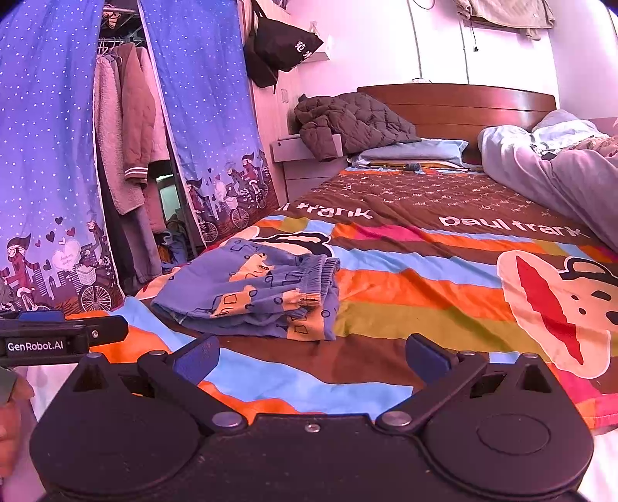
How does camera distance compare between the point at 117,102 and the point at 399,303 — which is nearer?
the point at 399,303

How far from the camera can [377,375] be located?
0.228 meters

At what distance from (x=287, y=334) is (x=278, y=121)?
166.5 cm

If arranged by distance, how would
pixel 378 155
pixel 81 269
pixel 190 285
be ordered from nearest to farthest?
pixel 190 285
pixel 81 269
pixel 378 155

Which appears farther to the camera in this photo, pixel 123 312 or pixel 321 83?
pixel 321 83

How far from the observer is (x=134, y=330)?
0.247m

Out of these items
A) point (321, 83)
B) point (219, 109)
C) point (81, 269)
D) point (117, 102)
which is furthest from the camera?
point (321, 83)

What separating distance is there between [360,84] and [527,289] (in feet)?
6.354

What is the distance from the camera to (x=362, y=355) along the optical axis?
10.14 inches

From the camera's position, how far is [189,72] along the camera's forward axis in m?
0.889

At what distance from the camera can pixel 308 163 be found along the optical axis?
161.3 centimetres

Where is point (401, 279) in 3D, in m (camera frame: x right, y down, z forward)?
(0.126, 0.019, 0.400)

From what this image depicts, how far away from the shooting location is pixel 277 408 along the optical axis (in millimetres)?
204

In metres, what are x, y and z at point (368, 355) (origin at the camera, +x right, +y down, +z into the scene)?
(0.052, 0.082, 0.256)

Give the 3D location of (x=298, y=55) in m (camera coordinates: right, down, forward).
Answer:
(-0.077, -1.129, 1.241)

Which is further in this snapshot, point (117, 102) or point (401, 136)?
point (401, 136)

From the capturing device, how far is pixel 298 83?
183.0cm

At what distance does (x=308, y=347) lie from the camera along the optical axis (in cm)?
28.2

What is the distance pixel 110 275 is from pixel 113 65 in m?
0.707

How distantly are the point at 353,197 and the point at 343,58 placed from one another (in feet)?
5.005

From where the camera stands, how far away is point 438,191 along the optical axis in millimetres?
905

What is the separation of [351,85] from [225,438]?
219.3 centimetres

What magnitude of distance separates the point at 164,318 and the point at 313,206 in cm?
54.8
